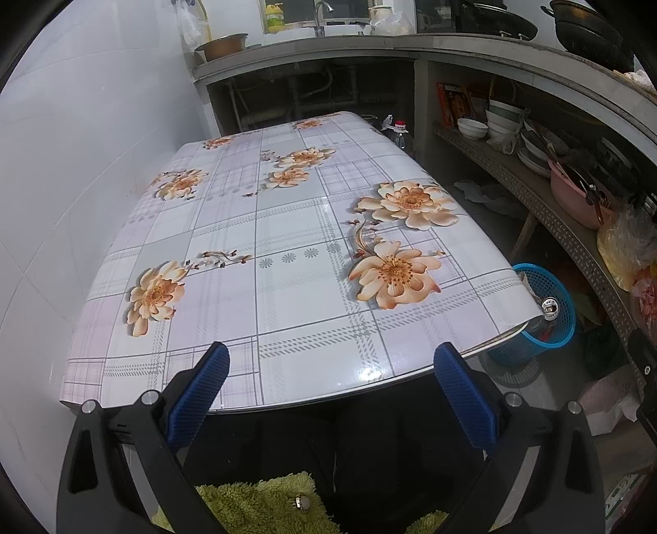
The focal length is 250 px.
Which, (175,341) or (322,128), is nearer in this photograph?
(175,341)

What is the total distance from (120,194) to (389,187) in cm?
54.5

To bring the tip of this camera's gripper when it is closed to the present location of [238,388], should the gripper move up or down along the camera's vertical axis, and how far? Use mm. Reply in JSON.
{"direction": "down", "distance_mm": 52}

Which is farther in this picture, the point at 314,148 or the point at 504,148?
the point at 504,148

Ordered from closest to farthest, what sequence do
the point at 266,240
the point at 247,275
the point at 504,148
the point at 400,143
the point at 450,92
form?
the point at 247,275
the point at 266,240
the point at 504,148
the point at 450,92
the point at 400,143

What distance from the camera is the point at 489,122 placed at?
27.28 inches

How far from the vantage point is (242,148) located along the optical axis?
541 mm

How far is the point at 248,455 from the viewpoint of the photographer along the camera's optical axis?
154 millimetres

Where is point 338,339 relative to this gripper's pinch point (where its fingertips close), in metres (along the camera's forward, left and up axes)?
(0.066, -0.008, -0.015)

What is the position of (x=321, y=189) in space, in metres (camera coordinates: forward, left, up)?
(0.350, 0.011, 0.125)

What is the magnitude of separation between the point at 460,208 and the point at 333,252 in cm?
18.4

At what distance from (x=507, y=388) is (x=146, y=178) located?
1127 mm

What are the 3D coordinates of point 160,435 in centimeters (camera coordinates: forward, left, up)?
(4.5, 4.4, -4.1)

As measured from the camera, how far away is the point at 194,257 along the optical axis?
0.285 metres

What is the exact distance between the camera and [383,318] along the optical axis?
0.204m

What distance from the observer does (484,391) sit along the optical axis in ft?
0.215

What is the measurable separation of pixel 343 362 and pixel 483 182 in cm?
131.4

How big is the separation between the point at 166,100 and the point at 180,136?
15.8 cm

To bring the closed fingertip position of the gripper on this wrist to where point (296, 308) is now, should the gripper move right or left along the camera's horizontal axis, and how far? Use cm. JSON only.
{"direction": "left", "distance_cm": 2.9}

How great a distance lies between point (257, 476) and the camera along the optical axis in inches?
5.61

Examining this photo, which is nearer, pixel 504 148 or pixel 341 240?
pixel 341 240

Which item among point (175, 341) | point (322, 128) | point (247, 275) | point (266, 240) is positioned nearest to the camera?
point (175, 341)

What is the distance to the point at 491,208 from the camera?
0.985 m

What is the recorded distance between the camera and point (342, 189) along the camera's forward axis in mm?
343

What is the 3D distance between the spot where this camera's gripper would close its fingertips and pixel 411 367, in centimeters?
8.2

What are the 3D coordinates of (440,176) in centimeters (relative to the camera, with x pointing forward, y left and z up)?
(110.9, -56.0, 50.2)

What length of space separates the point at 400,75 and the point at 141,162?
1444 millimetres
